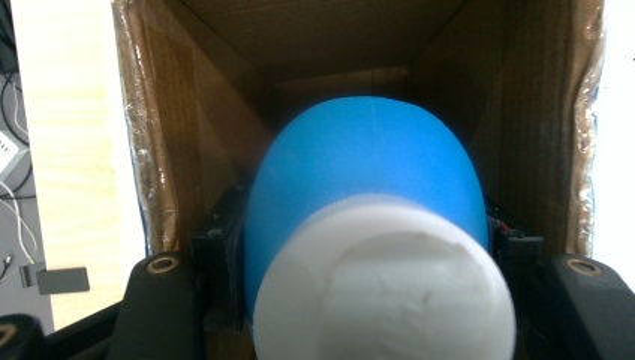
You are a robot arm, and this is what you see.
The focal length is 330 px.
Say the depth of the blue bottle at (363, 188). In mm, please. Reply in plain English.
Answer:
That's 66 millimetres.
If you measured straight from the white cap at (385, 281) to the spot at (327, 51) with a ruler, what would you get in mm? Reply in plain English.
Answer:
approx 137 millimetres
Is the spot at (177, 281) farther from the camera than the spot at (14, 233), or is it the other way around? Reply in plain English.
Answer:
That would be the spot at (14, 233).
